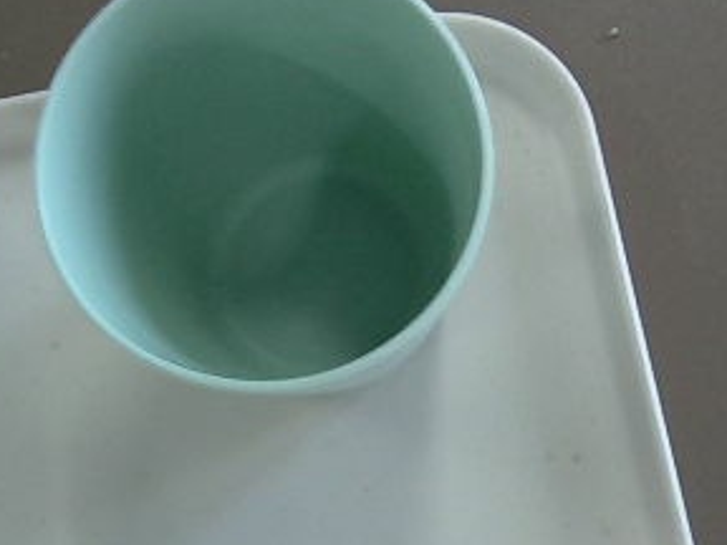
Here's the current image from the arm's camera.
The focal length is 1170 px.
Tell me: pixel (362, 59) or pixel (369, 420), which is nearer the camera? pixel (362, 59)
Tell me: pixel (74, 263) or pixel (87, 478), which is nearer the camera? pixel (74, 263)
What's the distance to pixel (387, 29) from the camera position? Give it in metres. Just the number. 0.209
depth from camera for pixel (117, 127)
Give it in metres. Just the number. 0.217
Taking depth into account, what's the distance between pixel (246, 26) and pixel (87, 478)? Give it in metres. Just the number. 0.113
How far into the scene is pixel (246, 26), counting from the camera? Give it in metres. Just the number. 0.219
